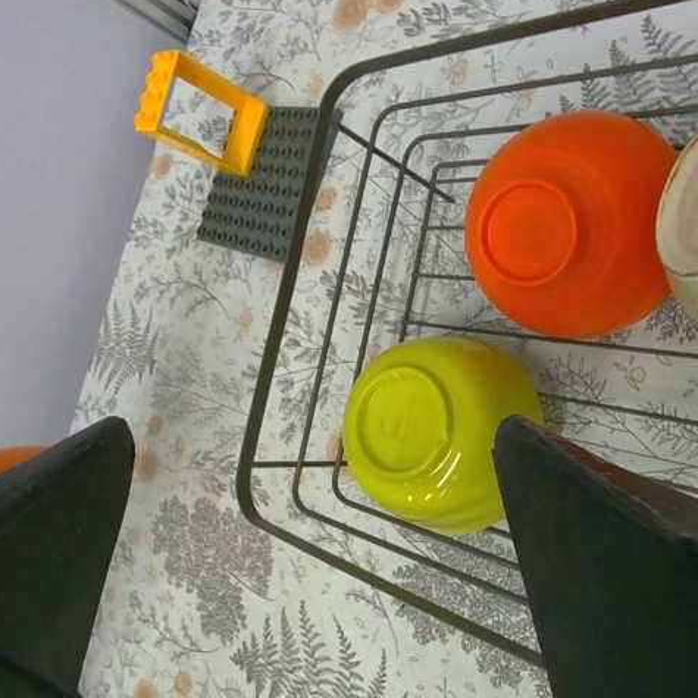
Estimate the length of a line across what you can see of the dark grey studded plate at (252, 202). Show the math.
True size: about 12.7 cm
Edges: (240, 250), (273, 107)
Apparent size = sqrt((273 - 240)^2 + (250 - 107)^2) = 147 px
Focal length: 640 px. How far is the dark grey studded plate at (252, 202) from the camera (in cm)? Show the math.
Distance = focal length * true size / apparent size = 640 * 12.7 / 147 = 55.3 cm
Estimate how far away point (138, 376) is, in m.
0.63
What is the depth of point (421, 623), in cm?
38.3
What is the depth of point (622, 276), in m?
0.28
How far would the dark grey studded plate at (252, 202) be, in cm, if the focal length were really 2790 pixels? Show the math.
Distance = focal length * true size / apparent size = 2790 * 12.7 / 147 = 241.0 cm
